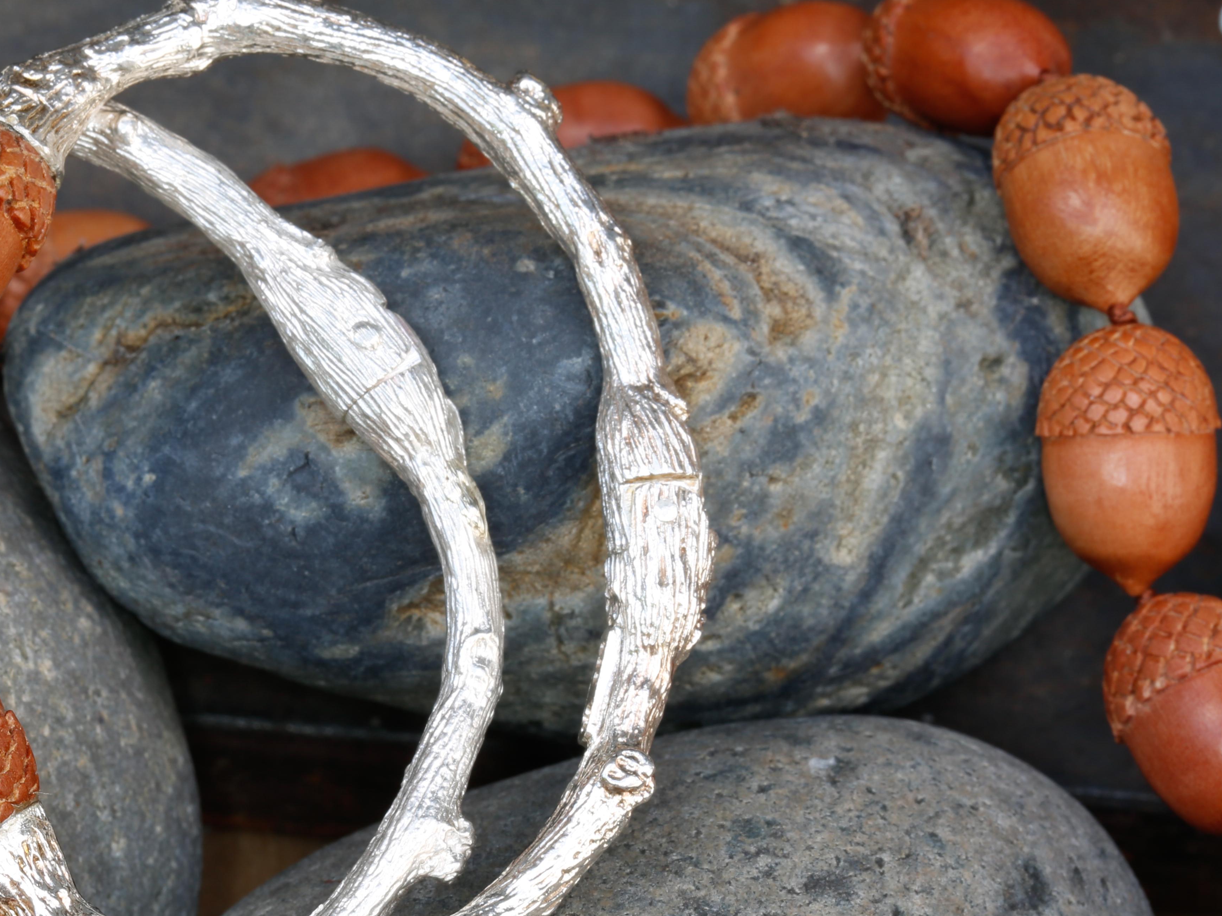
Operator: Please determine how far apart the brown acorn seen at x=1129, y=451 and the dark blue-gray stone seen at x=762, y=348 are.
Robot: 0.027 m
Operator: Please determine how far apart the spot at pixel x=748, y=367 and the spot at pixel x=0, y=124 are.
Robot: 0.056 m
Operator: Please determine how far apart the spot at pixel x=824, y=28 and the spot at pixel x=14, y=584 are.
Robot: 0.082 m
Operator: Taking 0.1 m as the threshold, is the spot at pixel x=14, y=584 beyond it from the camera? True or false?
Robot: true
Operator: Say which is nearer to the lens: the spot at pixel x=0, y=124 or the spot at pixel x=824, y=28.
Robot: the spot at pixel x=0, y=124
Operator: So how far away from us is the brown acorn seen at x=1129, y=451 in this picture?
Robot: 0.193 m
